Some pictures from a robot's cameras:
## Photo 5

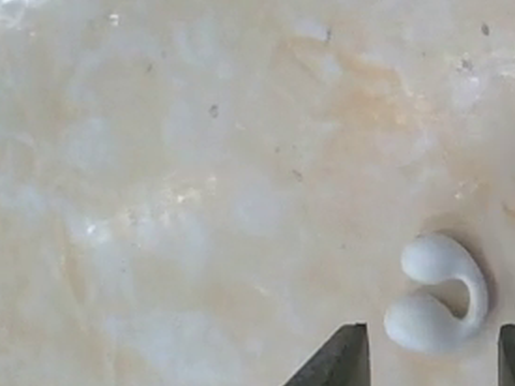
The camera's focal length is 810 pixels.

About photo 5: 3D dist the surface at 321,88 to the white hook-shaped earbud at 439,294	57 millimetres
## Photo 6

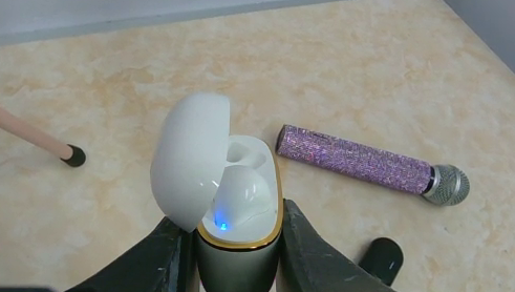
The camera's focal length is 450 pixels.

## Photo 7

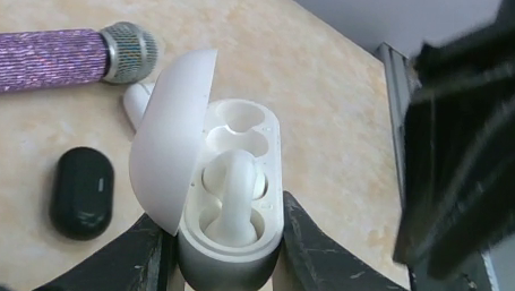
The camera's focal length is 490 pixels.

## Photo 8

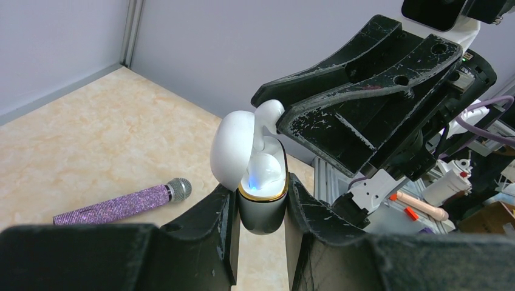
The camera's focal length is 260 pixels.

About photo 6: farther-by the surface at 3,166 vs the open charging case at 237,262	314 millimetres
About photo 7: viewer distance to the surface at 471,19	798 millimetres
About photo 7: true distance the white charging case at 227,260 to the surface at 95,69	293 millimetres
